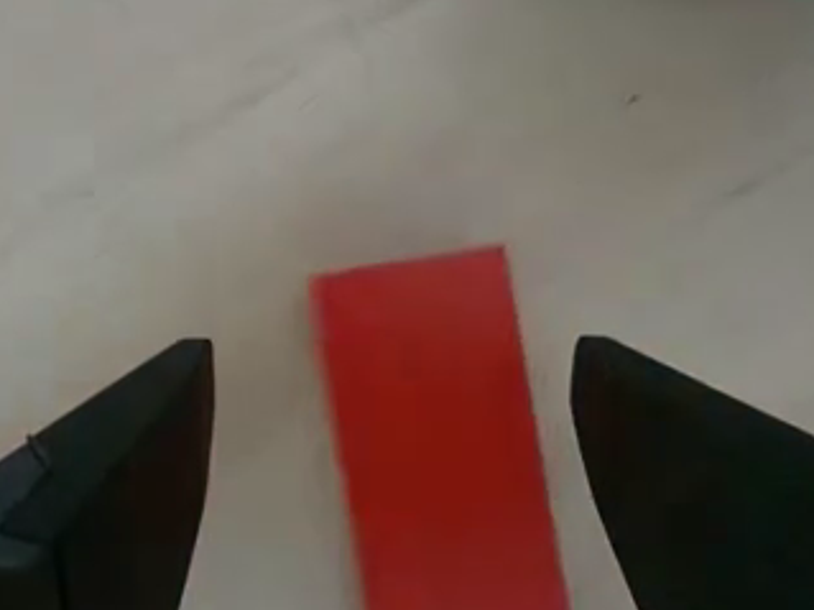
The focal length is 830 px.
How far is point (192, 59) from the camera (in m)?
0.143
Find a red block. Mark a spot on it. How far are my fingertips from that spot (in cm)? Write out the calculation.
Where the fingertips would meet: at (382, 379), depth: about 11.0 cm
Red block: at (419, 327), depth: about 12.7 cm
Ahead = object depth - fingertip depth = 12.7 - 11.0 = 1.7 cm
Right of the fingertips: about 0.7 cm
Down from the fingertips: about -0.5 cm
Total distance = sqrt(ahead^2 + right^2 + down^2) = sqrt(1.7^2 + 0.7^2 + (-0.5)^2) = 1.9 cm
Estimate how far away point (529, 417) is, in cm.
12.7
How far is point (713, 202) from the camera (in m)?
0.150
